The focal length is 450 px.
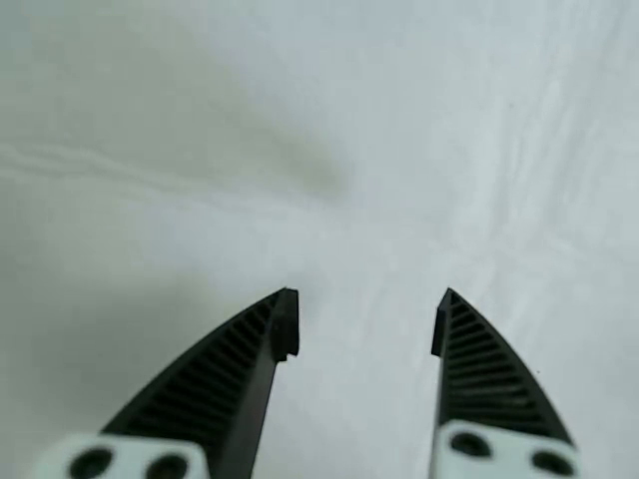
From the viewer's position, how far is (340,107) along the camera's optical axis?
0.514 ft

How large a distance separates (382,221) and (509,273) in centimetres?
5.1

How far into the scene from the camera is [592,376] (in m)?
0.18

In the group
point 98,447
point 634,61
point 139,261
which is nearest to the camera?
point 98,447

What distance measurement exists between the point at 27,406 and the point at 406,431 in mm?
168

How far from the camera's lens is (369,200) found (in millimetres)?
165

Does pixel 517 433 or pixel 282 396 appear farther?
pixel 282 396

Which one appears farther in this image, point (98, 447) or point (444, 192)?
point (444, 192)

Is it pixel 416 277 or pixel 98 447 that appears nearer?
pixel 98 447

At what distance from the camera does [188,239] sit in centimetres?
17.5

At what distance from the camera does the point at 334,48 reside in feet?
0.50

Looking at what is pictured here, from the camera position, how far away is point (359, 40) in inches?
5.93

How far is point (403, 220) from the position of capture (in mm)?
166

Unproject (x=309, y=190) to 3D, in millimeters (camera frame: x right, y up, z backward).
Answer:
(-4, 18, -165)

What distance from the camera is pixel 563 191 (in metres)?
0.16

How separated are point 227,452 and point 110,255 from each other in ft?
0.41

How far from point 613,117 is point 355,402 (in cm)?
14.1

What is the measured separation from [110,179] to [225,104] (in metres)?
0.05

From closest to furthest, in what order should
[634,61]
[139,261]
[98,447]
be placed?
1. [98,447]
2. [634,61]
3. [139,261]

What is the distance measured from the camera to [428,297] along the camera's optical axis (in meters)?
0.17

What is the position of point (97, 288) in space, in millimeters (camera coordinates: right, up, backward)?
(-90, -20, -183)

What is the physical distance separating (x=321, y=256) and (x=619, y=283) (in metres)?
0.11

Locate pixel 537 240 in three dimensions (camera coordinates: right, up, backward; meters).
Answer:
(0.079, -0.001, -0.164)
